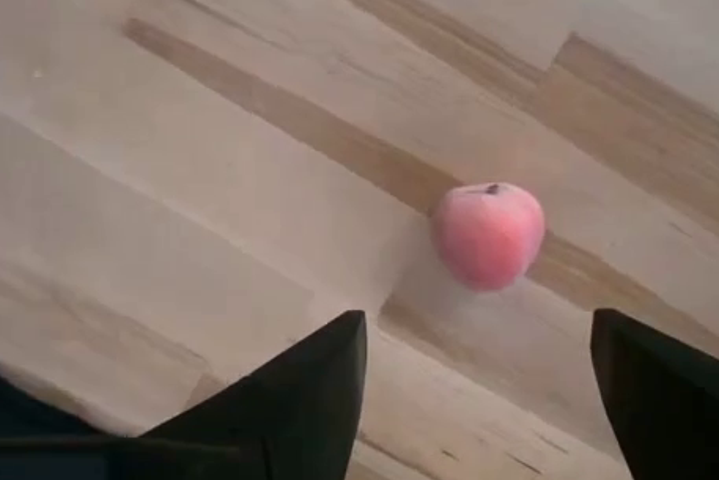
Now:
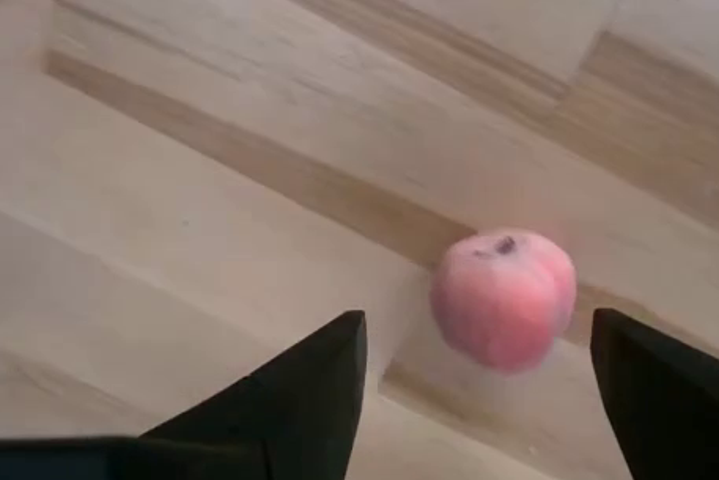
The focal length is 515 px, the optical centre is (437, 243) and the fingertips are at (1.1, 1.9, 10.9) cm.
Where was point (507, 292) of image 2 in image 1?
[494, 222]
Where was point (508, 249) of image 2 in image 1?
[495, 191]
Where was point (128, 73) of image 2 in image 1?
[197, 41]
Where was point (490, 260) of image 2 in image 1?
[480, 196]
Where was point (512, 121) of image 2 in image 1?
[500, 99]
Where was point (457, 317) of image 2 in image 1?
[453, 240]
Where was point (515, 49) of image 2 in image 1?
[505, 43]
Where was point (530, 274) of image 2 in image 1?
[512, 210]
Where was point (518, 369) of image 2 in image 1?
[498, 293]
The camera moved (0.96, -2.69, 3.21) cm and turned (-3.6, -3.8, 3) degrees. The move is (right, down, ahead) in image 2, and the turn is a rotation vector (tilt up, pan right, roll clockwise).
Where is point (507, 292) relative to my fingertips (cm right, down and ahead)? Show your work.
Match in image 1: (494, 222)
Lens distortion: small
Corrected for the turn = (494, 222) rotated by (3.6, 3.8, -3) degrees = (527, 185)
Disparity in y = 185 - 292 = -107 px
Pixels from centre = 185 - 243 = -58 px
Depth = (focal length * move down - pixels from centre * move ahead) / disparity = (515 * (-2.69) - (-58) * 3.21) / (-107) = (-1385.35 - (-186.18)) / (-107) = -1199.17 / (-107) = 11.2 cm
Right of the camera = (x - centre x) * depth / focal length = (507 - 437) * 11.2 / 515 = 1.5 cm
Down from the camera = (y - centre y) * depth / focal length = (292 - 243) * 11.2 / 515 = 1.1 cm
From the fingertips = (right, down, depth) - fingertips = (1.5, 1.1, 11.2) - (1.1, 1.9, 10.9) = (0.4, -0.8, 0.3) cm
Between the fingers? maybe
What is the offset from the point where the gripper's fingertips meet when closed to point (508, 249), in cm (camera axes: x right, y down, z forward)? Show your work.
Match in image 1: (495, 191)
Lens distortion: small
Corrected for the turn = (495, 191) rotated by (3.6, 3.8, -3) degrees = (527, 153)
Disparity in y = 153 - 249 = -96 px
Pixels from centre = 153 - 243 = -90 px
Depth = (focal length * move down - pixels from centre * move ahead) / disparity = (515 * (-2.69) - (-90) * 3.21) / (-96) = (-1385.35 - (-288.9)) / (-96) = -1096.45 / (-96) = 11.4 cm
Right of the camera = (x - centre x) * depth / focal length = (508 - 437) * 11.4 / 515 = 1.6 cm
Down from the camera = (y - centre y) * depth / focal length = (249 - 243) * 11.4 / 515 = 0.1 cm
From the fingertips = (right, down, depth) - fingertips = (1.6, 0.1, 11.4) - (1.1, 1.9, 10.9) = (0.5, -1.8, 0.5) cm
Between the fingers? maybe
